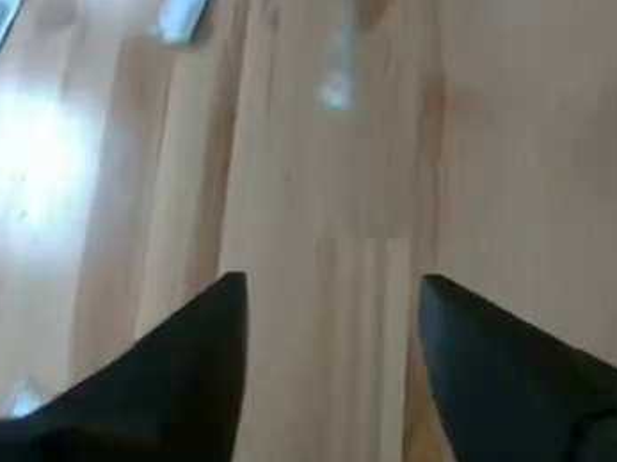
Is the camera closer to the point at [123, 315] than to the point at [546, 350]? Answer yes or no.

no

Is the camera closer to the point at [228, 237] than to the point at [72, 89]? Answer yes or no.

yes

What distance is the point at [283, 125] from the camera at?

26.0 cm

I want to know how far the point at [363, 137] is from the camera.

24.1 cm

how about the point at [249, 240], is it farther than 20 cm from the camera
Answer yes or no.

yes

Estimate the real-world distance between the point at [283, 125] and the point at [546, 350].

19.9 cm

